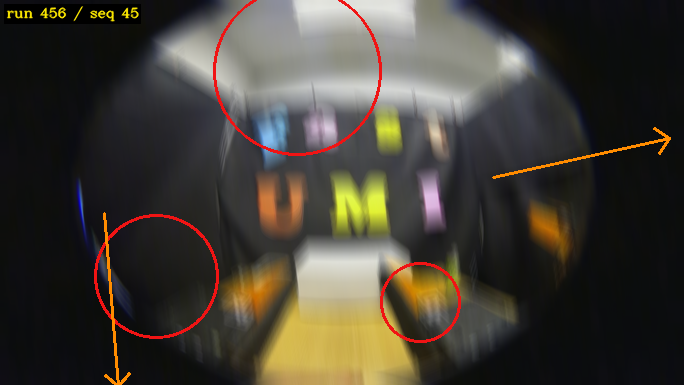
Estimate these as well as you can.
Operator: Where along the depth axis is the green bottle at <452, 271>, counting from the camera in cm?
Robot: approximately 57.4 centimeters
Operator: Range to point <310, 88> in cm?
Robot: approximately 157.4 centimeters
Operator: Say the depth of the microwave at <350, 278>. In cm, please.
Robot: approximately 48.8 centimeters
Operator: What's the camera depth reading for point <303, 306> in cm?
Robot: approximately 48.4 centimeters
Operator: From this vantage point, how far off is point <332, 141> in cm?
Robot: approximately 105.3 centimeters
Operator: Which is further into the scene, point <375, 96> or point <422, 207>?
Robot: point <375, 96>
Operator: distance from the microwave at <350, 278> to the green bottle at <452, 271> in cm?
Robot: approximately 48.8 centimeters
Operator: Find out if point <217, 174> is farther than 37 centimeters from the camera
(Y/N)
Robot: Y
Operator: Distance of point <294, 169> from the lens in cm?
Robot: approximately 101.4 centimeters
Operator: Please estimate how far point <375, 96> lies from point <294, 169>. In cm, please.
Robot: approximately 94.8 centimeters
